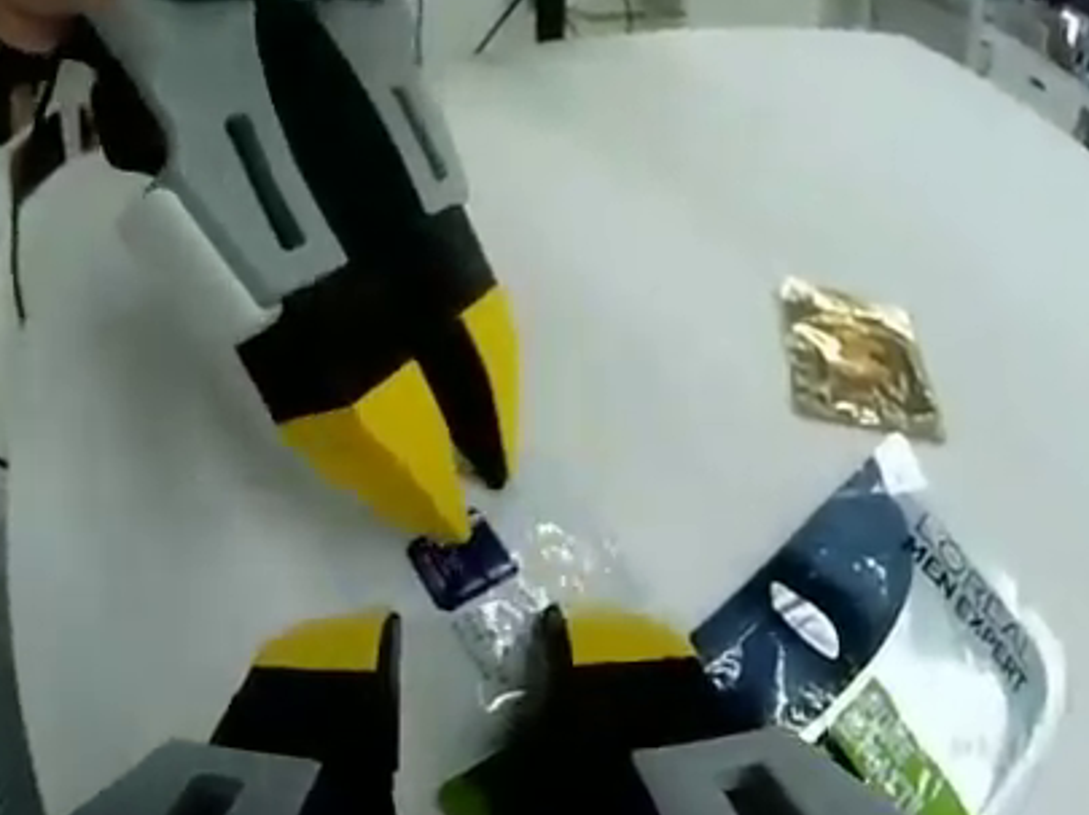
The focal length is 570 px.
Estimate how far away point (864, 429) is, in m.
0.153
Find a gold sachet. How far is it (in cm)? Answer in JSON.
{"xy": [856, 361], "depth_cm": 17.2}
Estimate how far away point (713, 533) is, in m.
0.135
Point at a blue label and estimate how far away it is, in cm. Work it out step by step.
Pixel: (471, 574)
Endpoints: (421, 583), (498, 539)
Size in the image = sqrt((498 - 421)^2 + (583 - 539)^2) = 89 px
Physical size ≈ 2.2 cm
Depth = focal length * physical size / size in the image = 570 * 2.2 / 89 = 14.1 cm
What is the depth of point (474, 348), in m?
0.135
